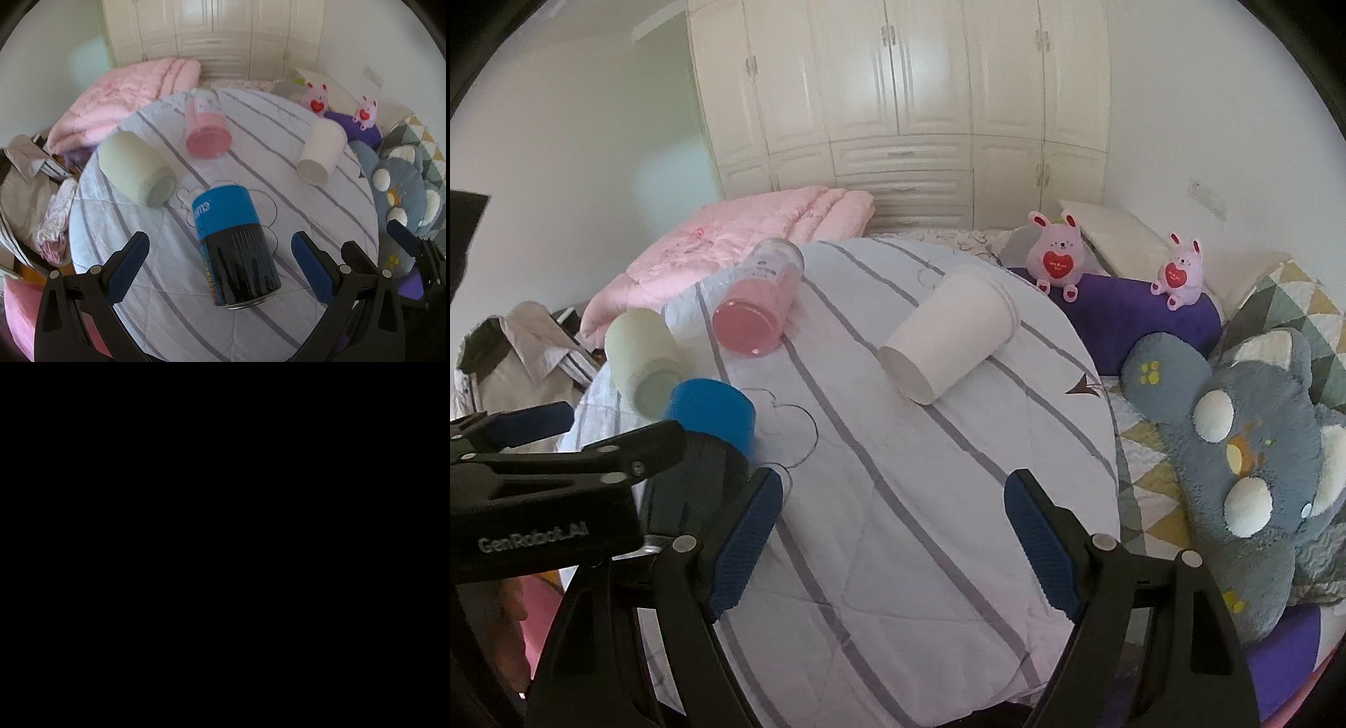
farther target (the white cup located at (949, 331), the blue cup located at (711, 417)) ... the white cup
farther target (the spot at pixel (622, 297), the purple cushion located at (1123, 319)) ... the spot at pixel (622, 297)
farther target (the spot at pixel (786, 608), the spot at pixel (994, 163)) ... the spot at pixel (994, 163)
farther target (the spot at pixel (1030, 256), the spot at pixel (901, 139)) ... the spot at pixel (901, 139)
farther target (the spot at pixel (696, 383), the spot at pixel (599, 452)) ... the spot at pixel (696, 383)
